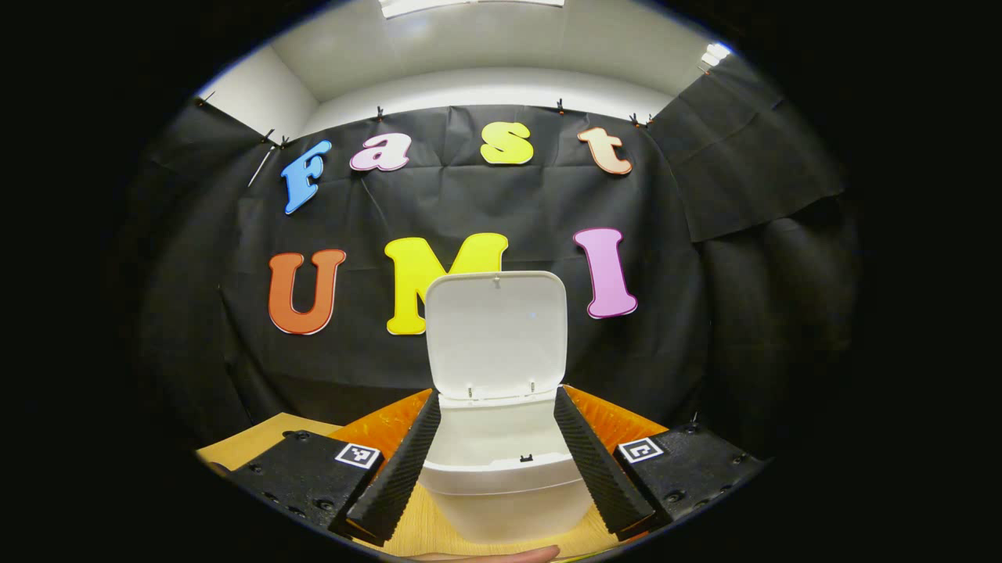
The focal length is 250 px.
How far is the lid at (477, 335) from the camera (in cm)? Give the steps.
Physical size ≈ 17.8 cm
Opposite edges: (426, 338), (566, 331)
Apparent size = sqrt((566 - 426)^2 + (338 - 331)^2) = 140 px
Depth = focal length * physical size / apparent size = 250 * 17.8 / 140 = 31.8 cm
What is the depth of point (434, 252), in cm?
64.1
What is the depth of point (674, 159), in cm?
67.7
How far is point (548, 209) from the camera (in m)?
0.693
